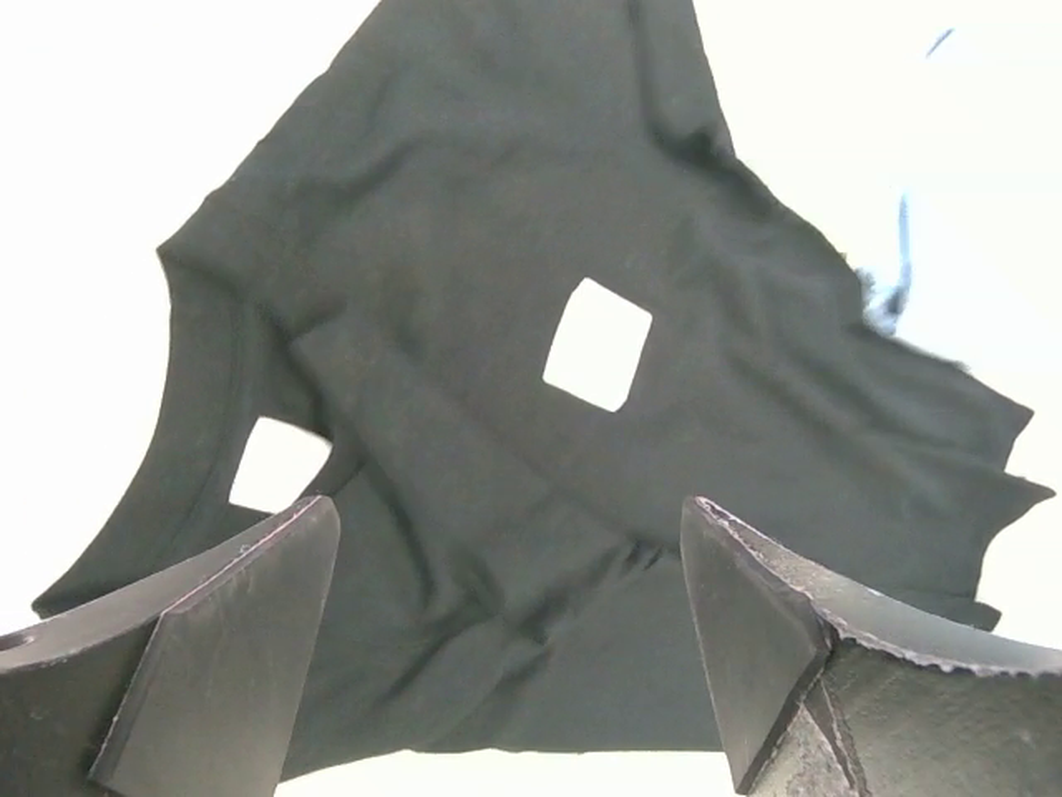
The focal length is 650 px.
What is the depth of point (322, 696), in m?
0.27
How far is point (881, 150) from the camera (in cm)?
44.0
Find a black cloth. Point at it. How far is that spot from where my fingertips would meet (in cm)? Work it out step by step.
Where the fingertips would meet: at (506, 511), depth ≈ 14.8 cm
Black cloth: at (492, 153), depth ≈ 29.4 cm
Forward = object depth - fingertip depth = 29.4 - 14.8 = 14.6 cm
Right of the fingertips ≈ -1.5 cm
Down from the fingertips ≈ -13.8 cm
Distance = √(forward² + right² + down²) = √(14.6² + (-1.5)² + (-13.8)²) = 20.1 cm
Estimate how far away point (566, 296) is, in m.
0.32
